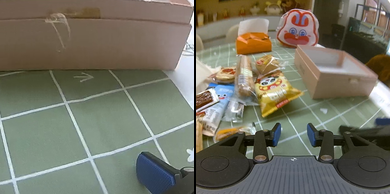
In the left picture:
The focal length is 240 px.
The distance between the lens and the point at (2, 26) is 17 cm.
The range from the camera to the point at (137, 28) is 19 cm.
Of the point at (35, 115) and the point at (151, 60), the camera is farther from the point at (151, 60).
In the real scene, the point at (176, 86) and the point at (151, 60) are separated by 3 cm, point to point.
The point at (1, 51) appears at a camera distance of 18 cm.
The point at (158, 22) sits 19 cm from the camera.
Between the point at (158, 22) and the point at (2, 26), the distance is 12 cm.
